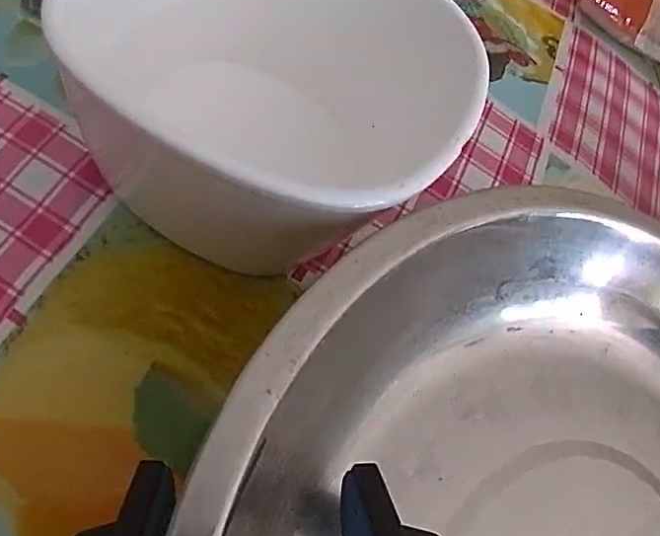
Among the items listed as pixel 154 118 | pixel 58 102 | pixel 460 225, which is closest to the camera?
pixel 154 118

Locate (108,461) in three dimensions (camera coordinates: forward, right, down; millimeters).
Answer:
(139, -55, 48)

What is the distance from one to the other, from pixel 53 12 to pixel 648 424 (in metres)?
0.201

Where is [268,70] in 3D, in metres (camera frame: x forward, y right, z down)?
(0.209, -0.021, -0.071)

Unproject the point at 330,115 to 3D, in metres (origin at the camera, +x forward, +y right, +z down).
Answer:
(0.210, 0.001, -0.054)

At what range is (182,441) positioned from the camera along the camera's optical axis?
148 millimetres

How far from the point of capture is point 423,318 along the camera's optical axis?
0.475 feet

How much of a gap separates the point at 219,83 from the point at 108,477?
13.7 cm

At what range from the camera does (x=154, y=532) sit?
8.9cm

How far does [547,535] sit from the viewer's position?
143mm

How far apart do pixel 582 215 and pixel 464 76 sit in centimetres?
5.0

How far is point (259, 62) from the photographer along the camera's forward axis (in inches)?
8.20

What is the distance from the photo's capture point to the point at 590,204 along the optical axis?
0.517 ft

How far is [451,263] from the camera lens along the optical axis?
0.463 ft

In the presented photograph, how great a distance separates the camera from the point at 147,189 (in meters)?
0.144

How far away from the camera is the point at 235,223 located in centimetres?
13.8

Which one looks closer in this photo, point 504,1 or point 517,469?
point 517,469

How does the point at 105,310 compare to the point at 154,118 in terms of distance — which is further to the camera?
the point at 105,310

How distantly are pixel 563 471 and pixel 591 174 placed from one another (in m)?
0.153

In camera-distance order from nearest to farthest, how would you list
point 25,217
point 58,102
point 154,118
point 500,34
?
point 154,118 → point 25,217 → point 58,102 → point 500,34

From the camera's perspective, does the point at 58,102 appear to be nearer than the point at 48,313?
No

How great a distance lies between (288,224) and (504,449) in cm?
8.1

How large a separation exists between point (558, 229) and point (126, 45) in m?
0.135
